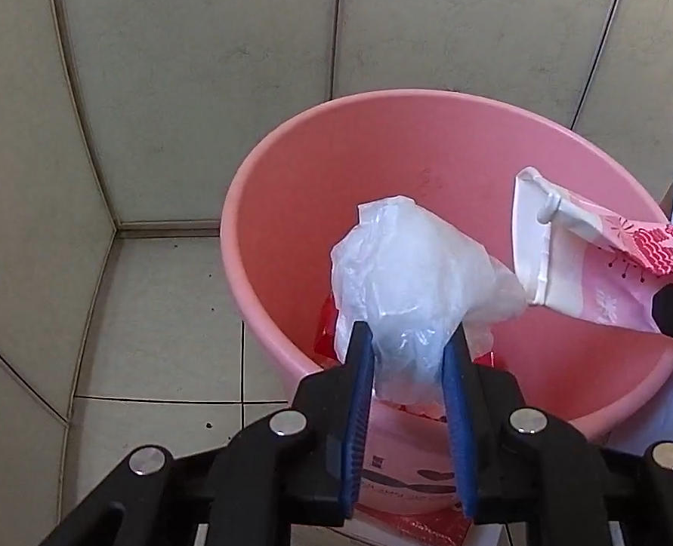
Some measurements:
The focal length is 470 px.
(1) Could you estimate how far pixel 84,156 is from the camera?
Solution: about 62.8 centimetres
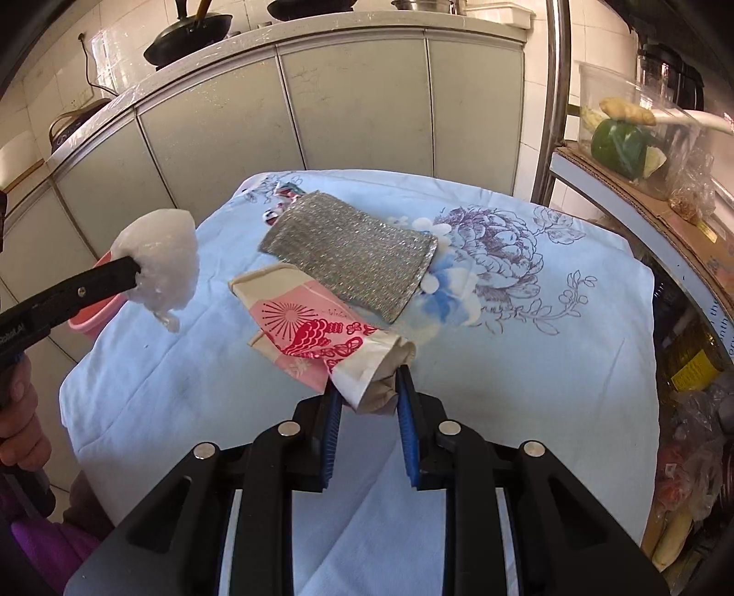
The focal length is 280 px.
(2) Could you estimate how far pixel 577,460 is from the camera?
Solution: about 11.2 centimetres
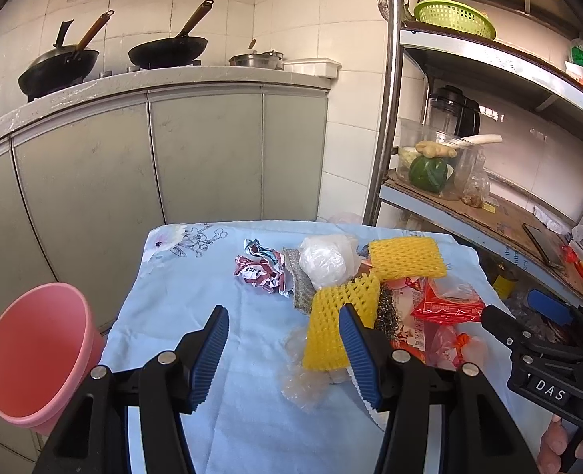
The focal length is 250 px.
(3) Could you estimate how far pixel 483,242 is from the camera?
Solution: about 41.6 centimetres
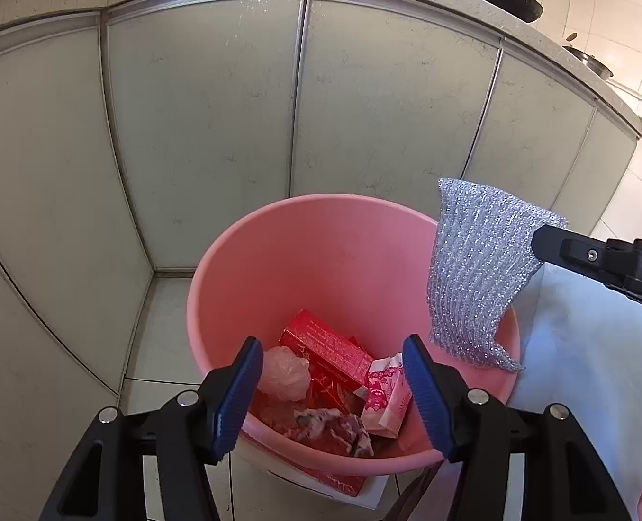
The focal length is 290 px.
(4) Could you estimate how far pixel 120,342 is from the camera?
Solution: about 51.8 centimetres
